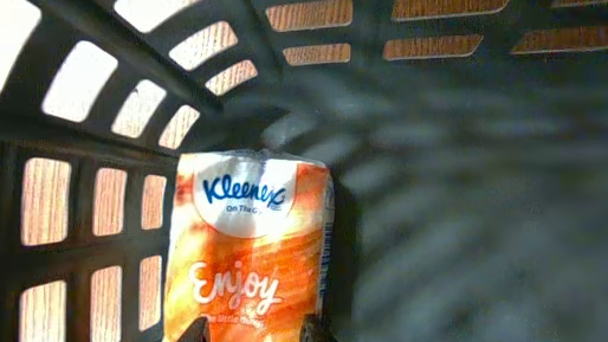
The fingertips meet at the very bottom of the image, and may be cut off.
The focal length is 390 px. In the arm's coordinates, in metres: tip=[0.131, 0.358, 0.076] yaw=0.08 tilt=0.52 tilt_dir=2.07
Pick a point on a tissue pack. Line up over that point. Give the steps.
Tissue pack: at (251, 249)
Going straight down, the gripper lands at: (272, 312)
Offset right in the picture ≈ -0.007 m
Offset up in the picture ≈ 0.020 m
Picture right, in the arm's axes = (cos(yaw), sin(yaw)) = (cos(0.08), sin(0.08)) = (0.997, 0.080)
Picture up, in the arm's axes = (-sin(yaw), cos(yaw)) = (-0.080, 0.997)
Move = offset right × picture right + offset up × picture up = -0.007 × (0.997, 0.080) + 0.020 × (-0.080, 0.997) = (-0.009, 0.019) m
Target = tip + move = (0.131, 0.358) + (-0.009, 0.019) = (0.122, 0.377) m
Distance to move = √((-0.009)² + 0.019²) = 0.021 m
Lined up to begin with (within 0.02 m)? 0.021 ≥ 0.02, so no
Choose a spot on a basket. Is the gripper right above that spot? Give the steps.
Basket: at (493, 226)
Going straight down, the gripper lands at: (272, 312)
Offset right in the picture ≈ 0.072 m
Offset up in the picture ≈ 0.026 m
Picture right, in the arm's axes = (cos(yaw), sin(yaw)) = (cos(0.08), sin(0.08)) = (0.997, 0.080)
Picture up, in the arm's axes = (-sin(yaw), cos(yaw)) = (-0.080, 0.997)
Move = offset right × picture right + offset up × picture up = 0.072 × (0.997, 0.080) + 0.026 × (-0.080, 0.997) = (0.070, 0.032) m
Target = tip + move = (0.131, 0.358) + (0.070, 0.032) = (0.201, 0.390) m
Distance to move = √(0.070² + 0.032²) = 0.077 m
Lined up (within 0.02 m)? 0.077 ≥ 0.02, so no
